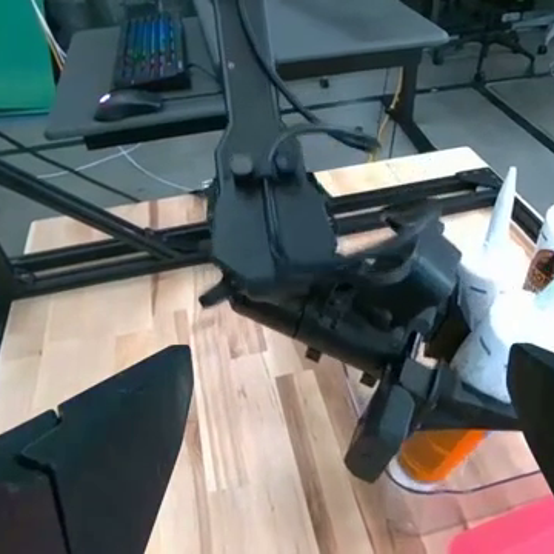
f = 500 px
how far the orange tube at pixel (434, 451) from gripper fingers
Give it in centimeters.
29.5
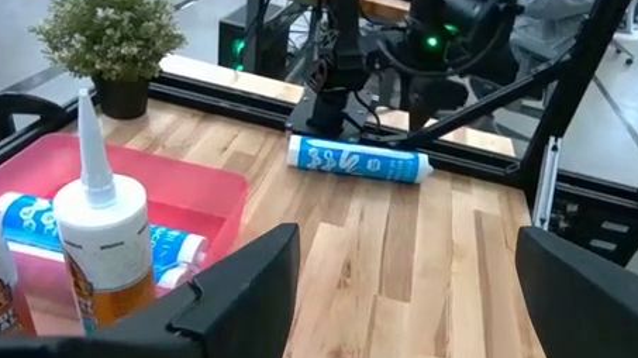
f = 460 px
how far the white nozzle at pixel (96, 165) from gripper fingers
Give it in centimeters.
22.0
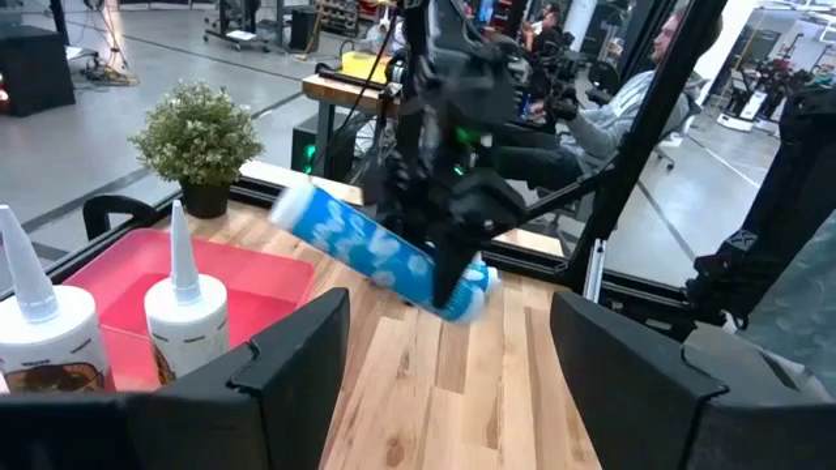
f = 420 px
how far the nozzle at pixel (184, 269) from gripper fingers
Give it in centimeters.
22.1
